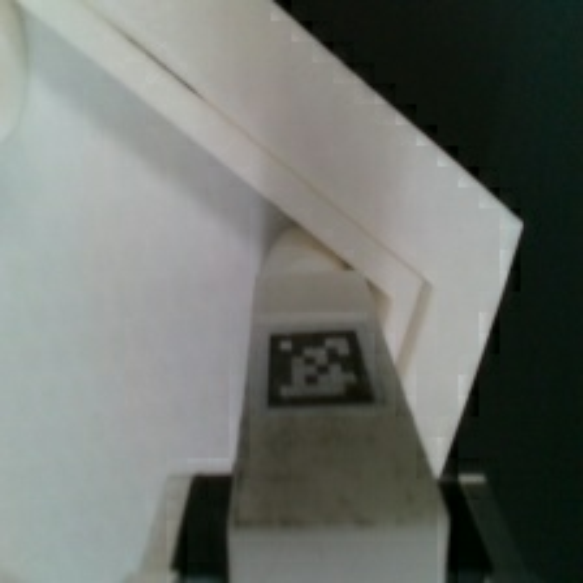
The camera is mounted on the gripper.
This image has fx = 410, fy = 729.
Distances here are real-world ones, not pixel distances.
How far is the point at (40, 84) located from the point at (71, 370)? Roughly is fine. Write numbers in words. -> two inches
Can you measure the point at (438, 217) to the point at (157, 128)? Roughly is fine. Write numbers in words. -> three inches
is the point at (71, 370) nearer to camera compared to the point at (438, 217)
Return a boolean. -> false
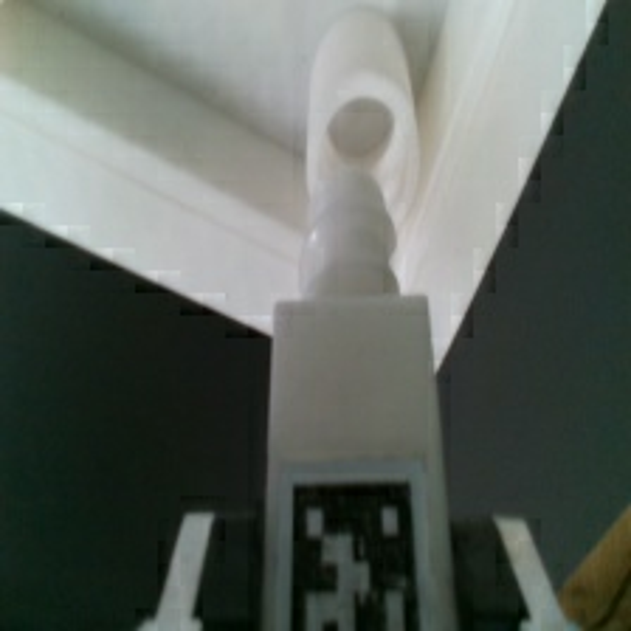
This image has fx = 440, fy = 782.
How far is the point at (516, 311) located from the point at (373, 156)? Roughly is fine. Write numbers in words. -> three inches
Can you measure the point at (170, 533) to the point at (604, 488)? Roughly is fine. Write numbers in words. -> nine inches
is the point at (373, 156) nearer to camera compared to the point at (573, 545)
Return a boolean. -> true
